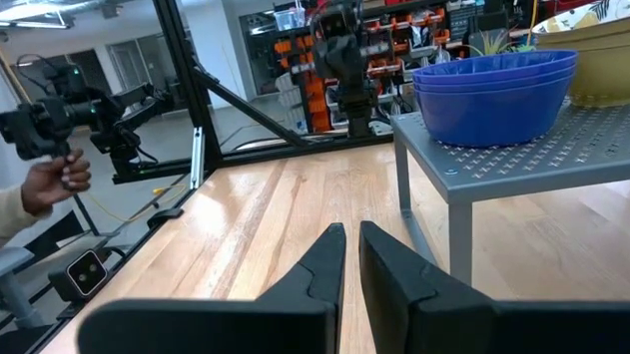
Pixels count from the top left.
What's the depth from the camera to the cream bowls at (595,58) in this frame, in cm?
roughly 26.0 cm
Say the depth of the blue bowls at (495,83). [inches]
roughly 8.4 in
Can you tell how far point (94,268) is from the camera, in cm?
roughly 39.9 cm
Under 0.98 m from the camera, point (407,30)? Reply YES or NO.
NO
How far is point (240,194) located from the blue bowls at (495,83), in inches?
roughly 19.4 in
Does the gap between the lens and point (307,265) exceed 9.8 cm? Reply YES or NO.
NO
